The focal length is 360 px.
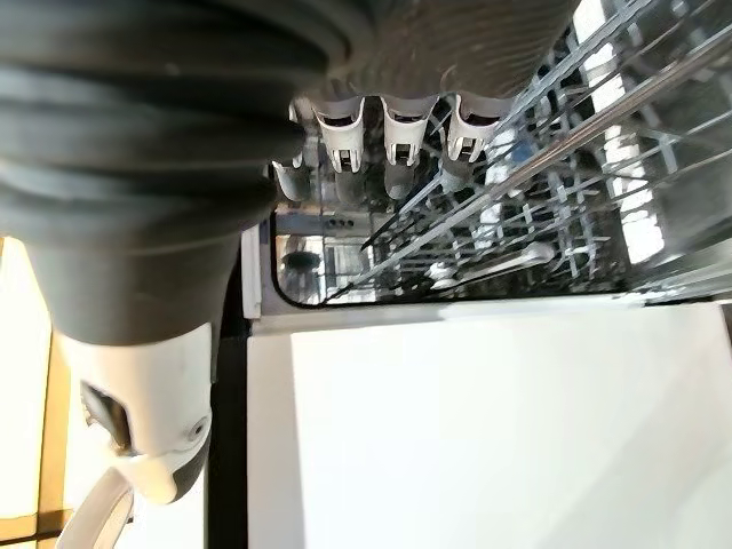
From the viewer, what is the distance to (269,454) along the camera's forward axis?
244mm

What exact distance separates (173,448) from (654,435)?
1.740 ft

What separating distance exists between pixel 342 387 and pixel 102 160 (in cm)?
25.1

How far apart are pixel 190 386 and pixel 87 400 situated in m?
0.018

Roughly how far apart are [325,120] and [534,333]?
0.327 meters

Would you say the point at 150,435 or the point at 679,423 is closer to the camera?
the point at 150,435

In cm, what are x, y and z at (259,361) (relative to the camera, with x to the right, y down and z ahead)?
(-6.3, 5.0, 25.4)

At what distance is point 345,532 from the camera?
253mm

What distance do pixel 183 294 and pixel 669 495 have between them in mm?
568

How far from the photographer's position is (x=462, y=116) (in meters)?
0.135

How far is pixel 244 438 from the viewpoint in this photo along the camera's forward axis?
0.234 meters

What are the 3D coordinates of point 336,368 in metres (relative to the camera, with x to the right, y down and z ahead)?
(-0.010, 0.061, 0.280)

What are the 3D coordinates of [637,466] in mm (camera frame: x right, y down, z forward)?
(312, 191, 396)

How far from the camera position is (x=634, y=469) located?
1.287ft

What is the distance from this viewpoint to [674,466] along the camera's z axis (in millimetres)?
421

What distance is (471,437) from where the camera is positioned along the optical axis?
12.47 inches

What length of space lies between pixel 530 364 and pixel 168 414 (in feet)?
1.191

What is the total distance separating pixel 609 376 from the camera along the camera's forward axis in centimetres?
40.8

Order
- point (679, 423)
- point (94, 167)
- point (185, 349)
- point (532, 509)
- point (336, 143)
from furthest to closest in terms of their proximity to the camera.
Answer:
point (679, 423)
point (532, 509)
point (336, 143)
point (185, 349)
point (94, 167)

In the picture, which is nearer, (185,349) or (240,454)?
(185,349)

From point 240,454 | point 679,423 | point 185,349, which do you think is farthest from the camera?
point 679,423

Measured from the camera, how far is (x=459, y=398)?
0.321m
